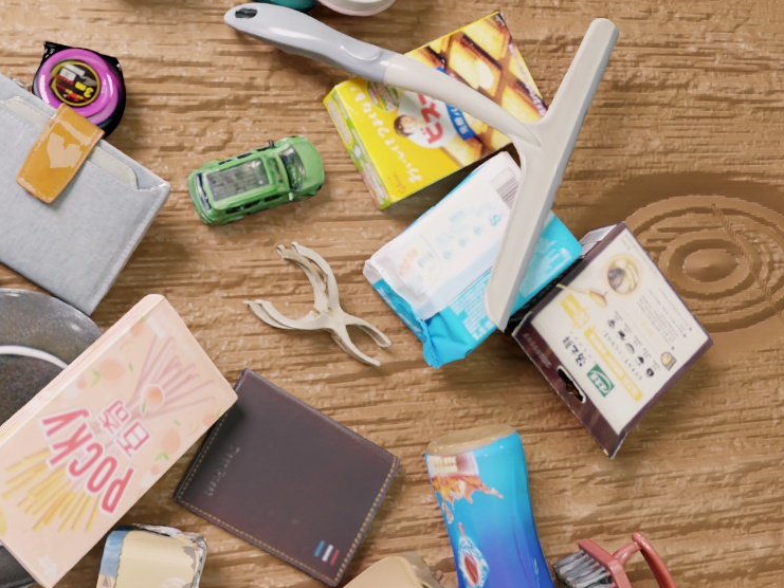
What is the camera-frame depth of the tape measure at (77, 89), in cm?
59.8
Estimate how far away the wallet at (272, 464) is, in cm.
62.8
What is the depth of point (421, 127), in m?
0.653
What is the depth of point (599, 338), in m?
0.654
